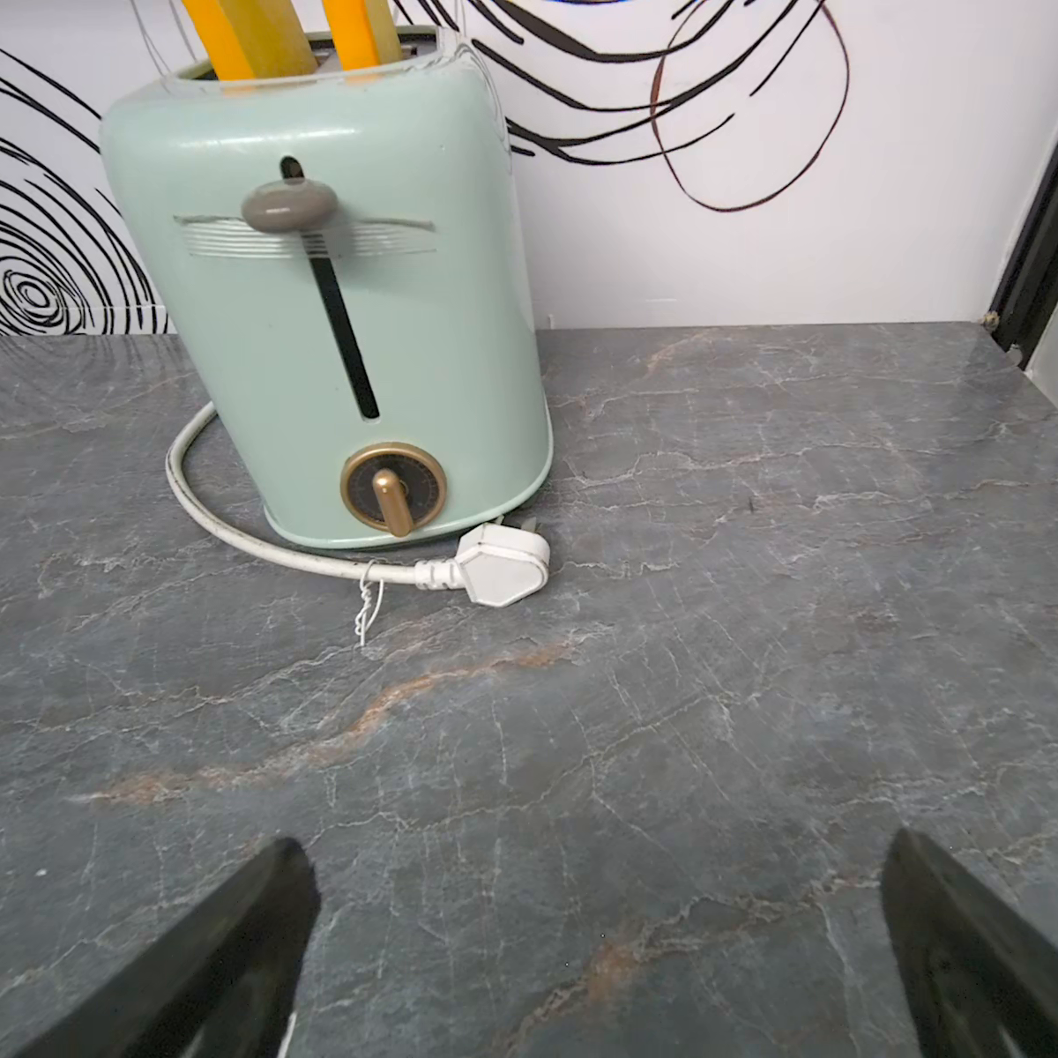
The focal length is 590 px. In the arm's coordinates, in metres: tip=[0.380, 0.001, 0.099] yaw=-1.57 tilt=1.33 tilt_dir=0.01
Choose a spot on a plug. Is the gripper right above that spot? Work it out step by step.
Plug: pixel (503, 556)
Spot straight below the gripper: (616, 1021)
Gap right in the picture ≈ -0.043 m
Gap up in the picture ≈ 0.130 m
Picture right, in the arm's axes = (cos(yaw), sin(yaw)) = (cos(-1.57), sin(-1.57)) = (0.001, -1.000)
Picture up, in the arm's axes = (-sin(yaw), cos(yaw)) = (1.000, 0.001)
Move = gap right * picture right + gap up * picture up = -0.043 * (0.001, -1.000) + 0.130 * (1.000, 0.001) = (0.130, 0.043) m
Target = tip + move = (0.380, 0.001) + (0.130, 0.043) = (0.510, 0.044) m
Distance to move = sqrt(0.130^2 + 0.043^2) = 0.137 m
Lined up (within 0.02 m)? 0.137 >= 0.02, so no
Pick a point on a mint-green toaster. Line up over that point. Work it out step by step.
Mint-green toaster: pixel (315, 200)
Spot straight below the gripper: (616, 1021)
Gap right in the picture ≈ -0.075 m
Gap up in the picture ≈ 0.130 m
Picture right, in the arm's axes = (cos(yaw), sin(yaw)) = (cos(-1.57), sin(-1.57)) = (0.001, -1.000)
Picture up, in the arm's axes = (-sin(yaw), cos(yaw)) = (1.000, 0.001)
Move = gap right * picture right + gap up * picture up = -0.075 * (0.001, -1.000) + 0.130 * (1.000, 0.001) = (0.130, 0.075) m
Target = tip + move = (0.380, 0.001) + (0.130, 0.075) = (0.510, 0.076) m
Distance to move = sqrt(0.130^2 + 0.075^2) = 0.150 m
Already lined up (within 0.02 m)? 0.150 >= 0.02, so no
